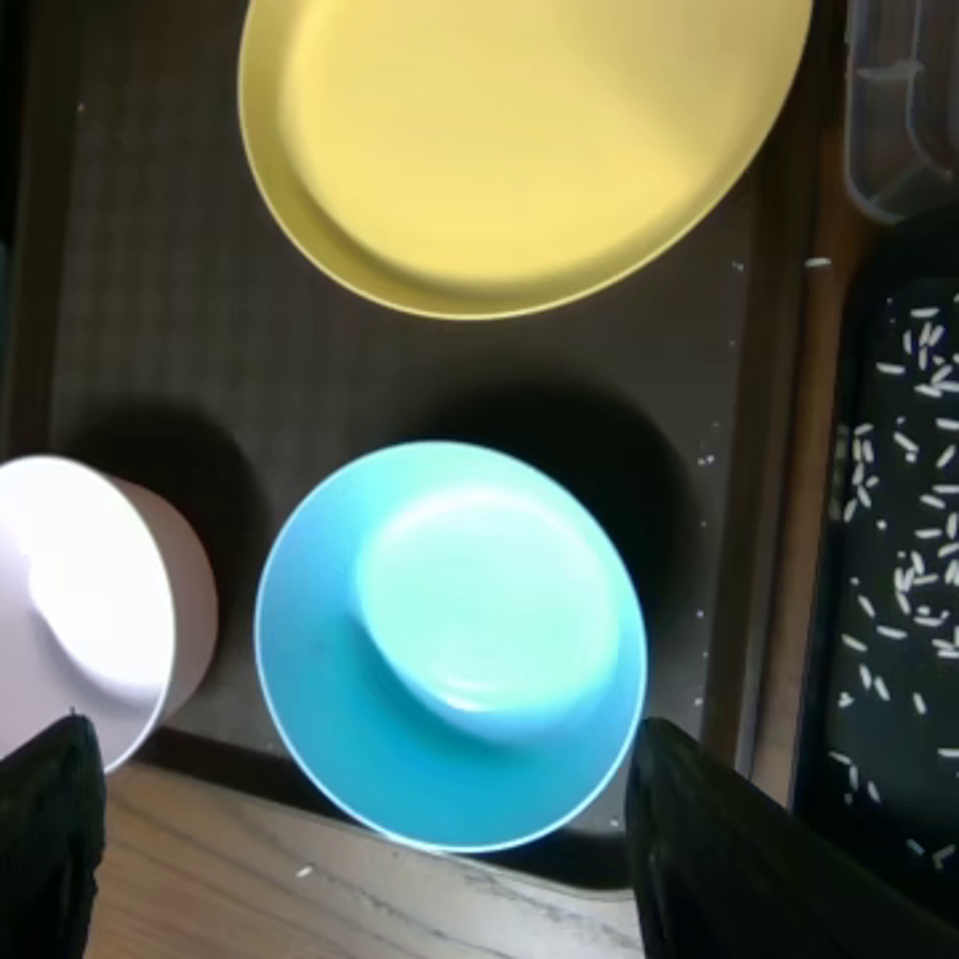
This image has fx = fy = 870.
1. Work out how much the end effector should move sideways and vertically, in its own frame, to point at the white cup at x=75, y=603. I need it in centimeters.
11.8 centimeters to the left, then 12.8 centimeters down
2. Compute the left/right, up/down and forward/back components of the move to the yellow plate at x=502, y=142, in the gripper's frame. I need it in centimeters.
4.8 centimeters to the right, then 5.3 centimeters up, then 23.8 centimeters forward
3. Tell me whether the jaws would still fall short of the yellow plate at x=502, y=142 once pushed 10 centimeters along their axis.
yes
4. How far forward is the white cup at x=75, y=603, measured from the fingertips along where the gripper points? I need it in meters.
about 0.235 meters
